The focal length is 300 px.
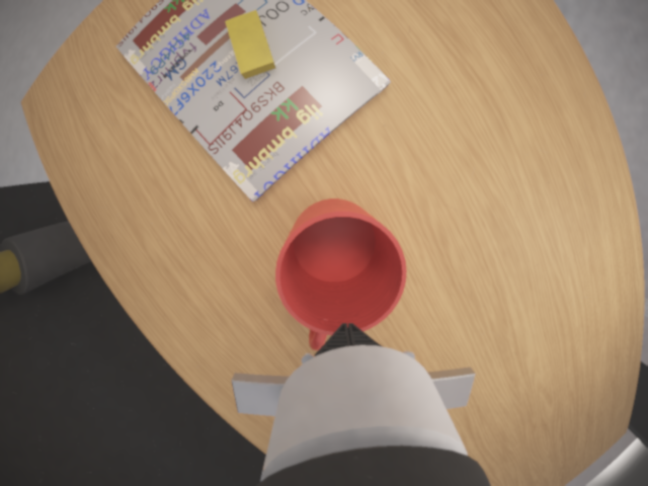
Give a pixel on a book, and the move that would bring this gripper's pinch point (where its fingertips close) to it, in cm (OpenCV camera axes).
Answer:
(262, 103), offset (-6.8, -17.2, 8.4)

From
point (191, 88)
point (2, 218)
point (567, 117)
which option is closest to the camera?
point (191, 88)

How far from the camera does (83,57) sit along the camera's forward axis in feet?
0.764

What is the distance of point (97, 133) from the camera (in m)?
0.258

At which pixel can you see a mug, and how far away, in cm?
(339, 269), 29.2 cm

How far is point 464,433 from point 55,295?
740mm

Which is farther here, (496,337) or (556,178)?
(496,337)

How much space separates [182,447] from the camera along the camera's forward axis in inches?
17.74

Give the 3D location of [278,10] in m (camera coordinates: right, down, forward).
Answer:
(-0.043, -0.222, 0.223)

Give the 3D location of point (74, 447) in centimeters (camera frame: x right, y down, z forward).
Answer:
(-37.4, 30.6, 25.8)

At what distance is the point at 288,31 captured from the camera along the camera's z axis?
0.750ft

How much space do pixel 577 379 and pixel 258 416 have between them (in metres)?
0.533

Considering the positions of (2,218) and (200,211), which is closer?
(200,211)

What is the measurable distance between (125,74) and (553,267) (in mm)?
563

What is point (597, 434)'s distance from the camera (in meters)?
0.412

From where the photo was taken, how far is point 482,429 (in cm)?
36.1

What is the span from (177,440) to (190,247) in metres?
0.447

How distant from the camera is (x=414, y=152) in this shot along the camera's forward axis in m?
0.271

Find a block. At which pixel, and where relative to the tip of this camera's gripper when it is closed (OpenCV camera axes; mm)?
(250, 45), offset (-77, -220, 55)

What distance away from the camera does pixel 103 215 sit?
27.9cm
